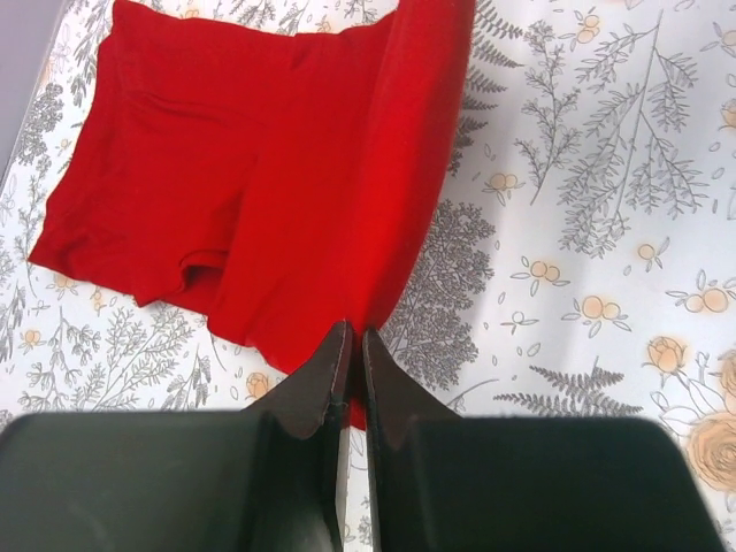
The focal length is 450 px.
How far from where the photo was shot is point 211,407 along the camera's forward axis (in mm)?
324

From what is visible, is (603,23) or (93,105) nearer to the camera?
(603,23)

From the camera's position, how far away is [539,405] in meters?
0.261

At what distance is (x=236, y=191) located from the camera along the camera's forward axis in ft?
1.082

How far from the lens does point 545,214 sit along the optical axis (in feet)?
0.897

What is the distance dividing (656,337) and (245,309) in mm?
250

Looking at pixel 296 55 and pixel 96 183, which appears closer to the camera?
pixel 296 55

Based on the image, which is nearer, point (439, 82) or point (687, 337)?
point (439, 82)

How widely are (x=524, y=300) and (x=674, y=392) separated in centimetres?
9.1

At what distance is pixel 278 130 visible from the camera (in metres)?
0.322

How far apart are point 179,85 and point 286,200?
138 mm

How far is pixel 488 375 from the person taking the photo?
27.2 cm

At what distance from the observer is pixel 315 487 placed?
0.051 m

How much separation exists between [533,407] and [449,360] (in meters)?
0.055

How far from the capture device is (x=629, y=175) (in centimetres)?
26.2

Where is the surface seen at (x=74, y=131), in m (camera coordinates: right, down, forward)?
(-0.255, -0.133, 0.399)

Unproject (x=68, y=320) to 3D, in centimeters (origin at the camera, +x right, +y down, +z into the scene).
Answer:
(-24.4, 3.4, 37.5)

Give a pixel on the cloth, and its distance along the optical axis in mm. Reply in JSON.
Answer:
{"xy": [289, 173], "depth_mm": 315}
